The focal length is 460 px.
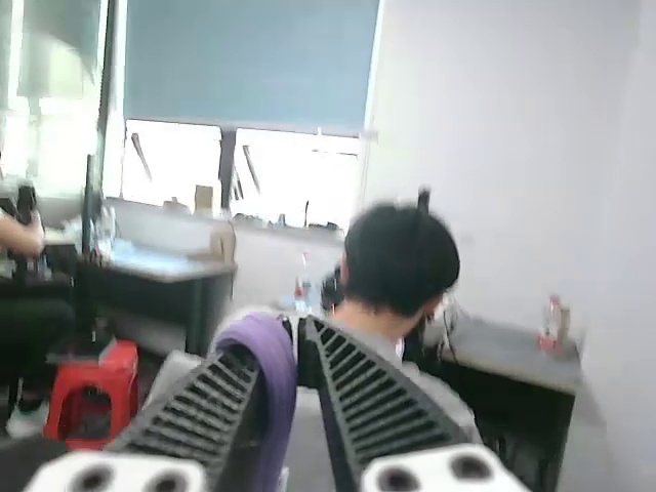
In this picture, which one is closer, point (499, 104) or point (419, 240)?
point (419, 240)

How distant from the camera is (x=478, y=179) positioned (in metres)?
2.089

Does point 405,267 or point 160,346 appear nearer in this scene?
point 405,267

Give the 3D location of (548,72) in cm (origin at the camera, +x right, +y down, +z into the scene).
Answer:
(95.1, -71.2, 196.4)

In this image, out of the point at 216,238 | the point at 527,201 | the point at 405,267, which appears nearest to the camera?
the point at 405,267

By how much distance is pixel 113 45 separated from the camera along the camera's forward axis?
2796mm

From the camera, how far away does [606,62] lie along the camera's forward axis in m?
1.878

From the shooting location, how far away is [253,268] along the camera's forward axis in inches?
105.45

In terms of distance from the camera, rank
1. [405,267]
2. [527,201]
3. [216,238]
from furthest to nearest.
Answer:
[216,238], [527,201], [405,267]

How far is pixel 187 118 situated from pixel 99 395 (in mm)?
1544

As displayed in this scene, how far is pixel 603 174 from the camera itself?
1898 millimetres

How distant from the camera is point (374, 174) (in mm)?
2308

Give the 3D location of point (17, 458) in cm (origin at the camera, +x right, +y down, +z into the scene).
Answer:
(-49.0, 35.0, 74.6)

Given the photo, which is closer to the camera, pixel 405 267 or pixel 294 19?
pixel 405 267

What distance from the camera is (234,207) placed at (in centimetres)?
273.5

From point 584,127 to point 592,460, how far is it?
1.289 meters

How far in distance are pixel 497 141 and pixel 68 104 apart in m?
2.388

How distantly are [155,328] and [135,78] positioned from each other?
1.490 meters

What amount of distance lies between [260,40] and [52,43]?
121.6 centimetres

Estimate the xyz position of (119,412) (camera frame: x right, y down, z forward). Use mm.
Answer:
(-800, 674, 1845)

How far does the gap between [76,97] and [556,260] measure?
8.929ft

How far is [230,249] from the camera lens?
272.9cm

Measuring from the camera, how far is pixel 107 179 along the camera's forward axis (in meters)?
2.901
